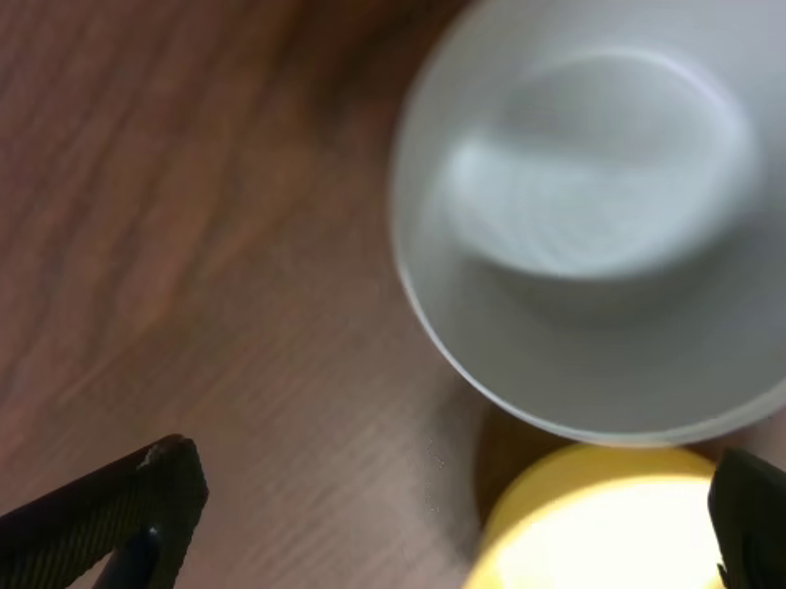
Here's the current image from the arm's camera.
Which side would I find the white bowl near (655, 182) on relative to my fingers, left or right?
Right
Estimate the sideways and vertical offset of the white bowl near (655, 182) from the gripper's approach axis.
Right: 0.064 meters, then up: 0.034 meters
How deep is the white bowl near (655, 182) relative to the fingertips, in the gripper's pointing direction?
0.093 meters
